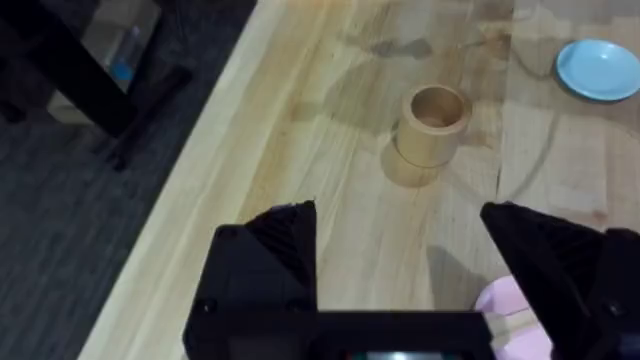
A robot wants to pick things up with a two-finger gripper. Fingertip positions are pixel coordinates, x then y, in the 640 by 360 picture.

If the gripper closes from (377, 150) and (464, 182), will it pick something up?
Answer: No

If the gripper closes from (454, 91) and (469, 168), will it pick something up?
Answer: Yes

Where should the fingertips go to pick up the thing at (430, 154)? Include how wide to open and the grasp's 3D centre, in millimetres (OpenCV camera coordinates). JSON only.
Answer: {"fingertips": [[388, 117], [474, 139]], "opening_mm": 80, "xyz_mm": [105, -51, 339]}

